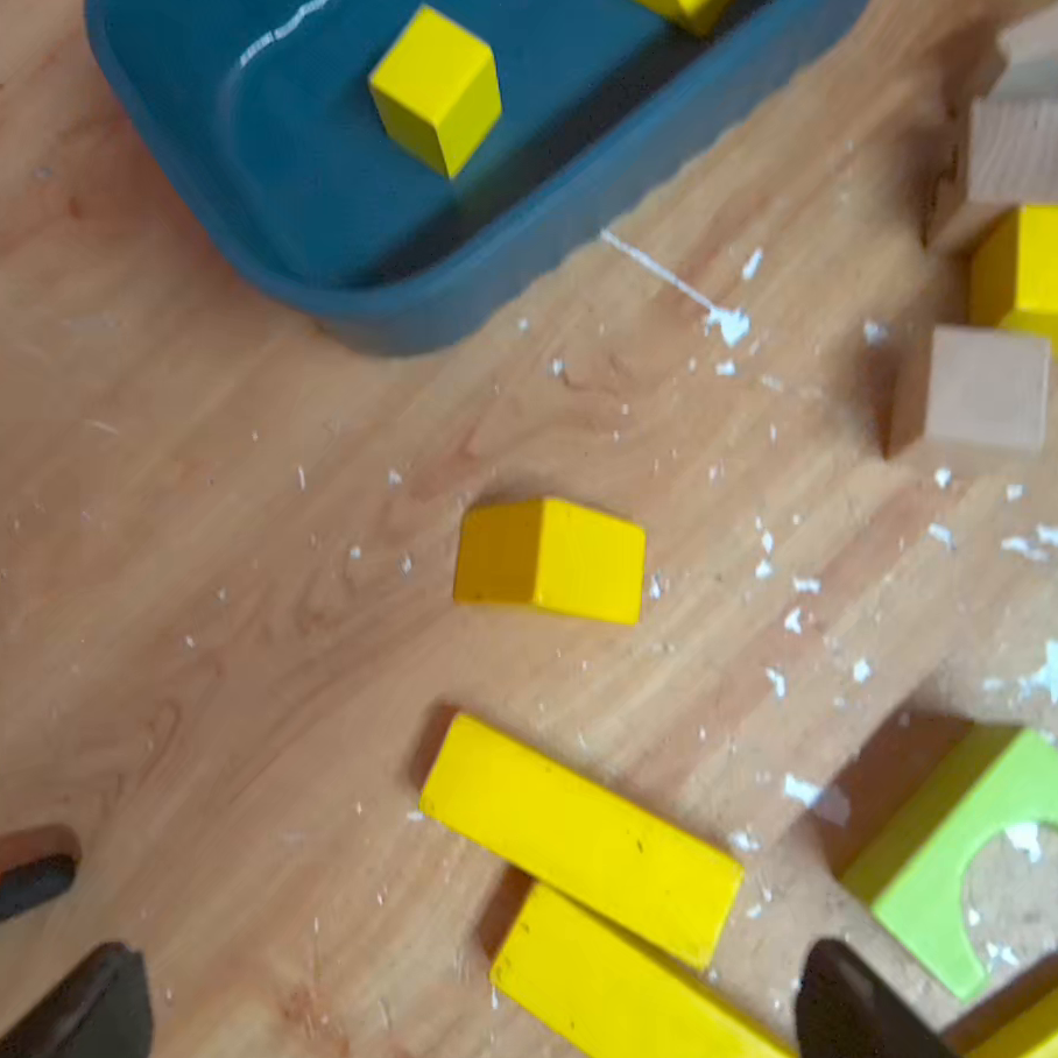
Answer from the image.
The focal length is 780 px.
Side to side, the width of the thicker yellow bar at (643, 872) is about twenty-nine millimetres.
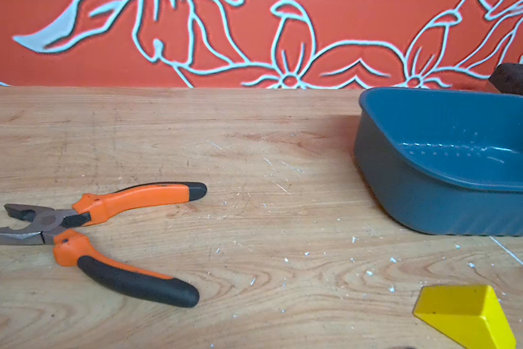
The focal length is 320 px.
Side to side, the width of the yellow block at (460, 309) is about thirty-seven millimetres.
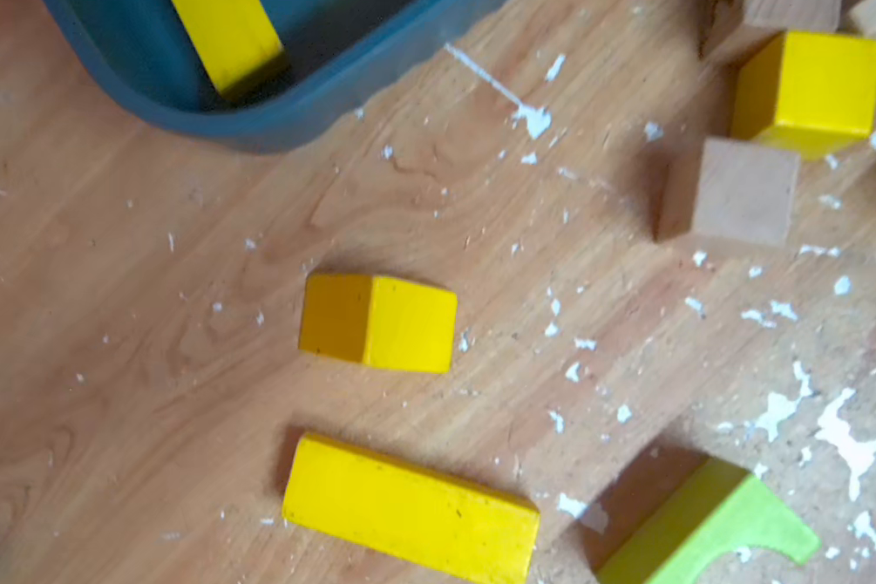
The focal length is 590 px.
Side to side, the width of the yellow bar at (455, 526) is about thirty-one millimetres.
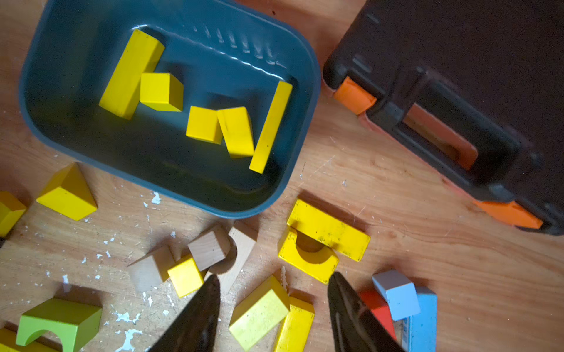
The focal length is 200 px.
Side to side, the width of the paler yellow block at (339, 236) is about twenty-nine millimetres.
